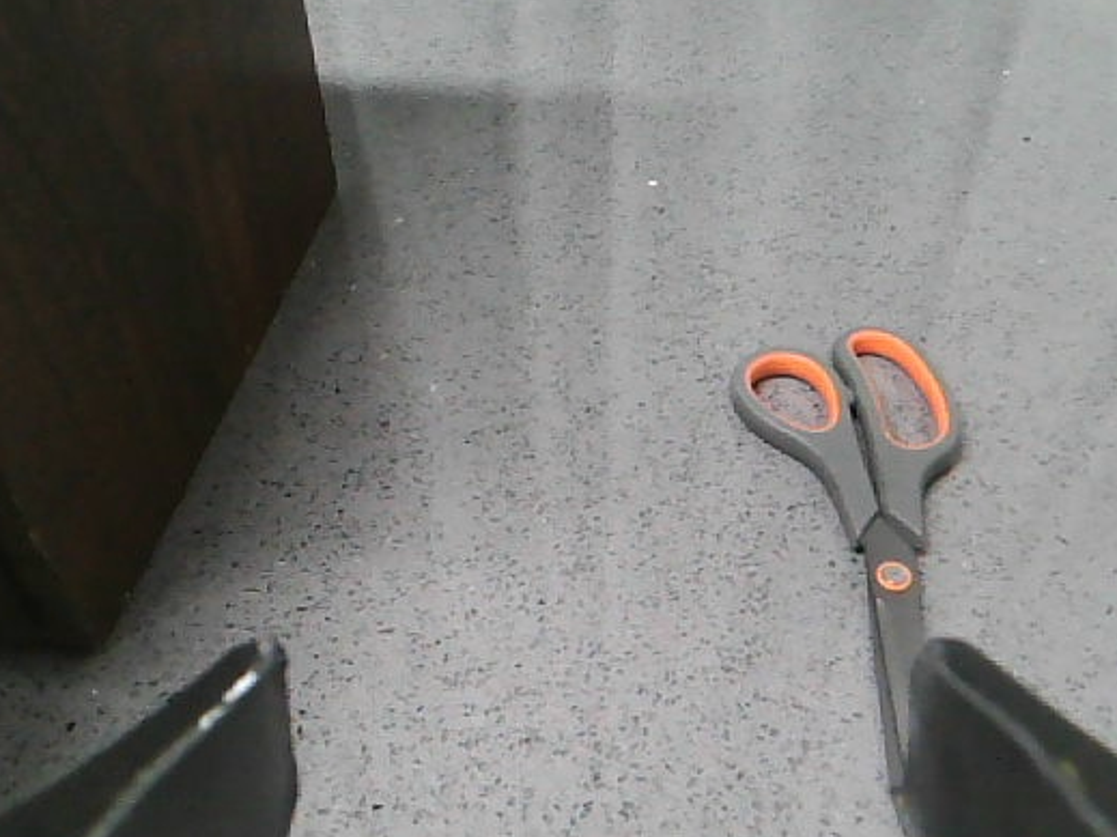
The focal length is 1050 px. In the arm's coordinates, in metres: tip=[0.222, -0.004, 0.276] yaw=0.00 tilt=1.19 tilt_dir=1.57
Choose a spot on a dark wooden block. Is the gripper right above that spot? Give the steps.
Dark wooden block: pixel (87, 254)
Spot straight below the gripper: below the image
Gap right in the image ≈ -0.135 m
Gap up in the image ≈ 0.175 m
Image right, in the arm's axes = (cos(yaw), sin(yaw)) = (cos(0.00), sin(0.00)) = (1.000, 0.000)
Image up, in the arm's axes = (-sin(yaw), cos(yaw)) = (0.000, 1.000)
Move = gap right × image right + gap up × image up = -0.135 × (1.000, 0.000) + 0.175 × (0.000, 1.000) = (-0.135, 0.175) m
Goal = tip + move = (0.222, -0.004) + (-0.135, 0.175) = (0.087, 0.171) m
Length of the move = √((-0.135)² + 0.175²) = 0.221 m
Lined up (within 0.02 m)? 0.221 ≥ 0.02, so no
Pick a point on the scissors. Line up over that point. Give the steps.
Scissors: pixel (870, 472)
Spot straight below the gripper: below the image
Gap right in the image ≈ 0.088 m
Gap up in the image ≈ 0.186 m
Image right, in the arm's axes = (cos(yaw), sin(yaw)) = (cos(0.00), sin(0.00)) = (1.000, 0.000)
Image up, in the arm's axes = (-sin(yaw), cos(yaw)) = (0.000, 1.000)
Move = gap right × image right + gap up × image up = 0.088 × (1.000, 0.000) + 0.186 × (0.000, 1.000) = (0.088, 0.186) m
Goal = tip + move = (0.222, -0.004) + (0.088, 0.186) = (0.310, 0.182) m
Length of the move = √(0.088² + 0.186²) = 0.206 m
Already lined up (within 0.02 m)? 0.206 ≥ 0.02, so no
